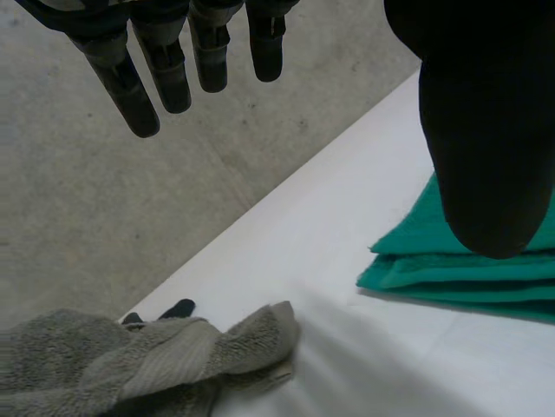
<question>I'm trying to tell which is farther from the camera, the spot at 114,168 or the spot at 250,307.</question>
<answer>spot at 114,168</answer>
<question>What's the distance from my viewpoint to the spot at 344,184, in m?</question>
<answer>0.507</answer>
<question>Which is closest to the camera between the spot at 160,340 and the spot at 238,56?</question>
<answer>spot at 160,340</answer>
<question>How far does the spot at 244,44 lie from the point of view of this shot, in m?</question>
<answer>0.703</answer>
<question>depth from camera for the spot at 355,371
(Unit: m)</question>
<answer>0.224</answer>
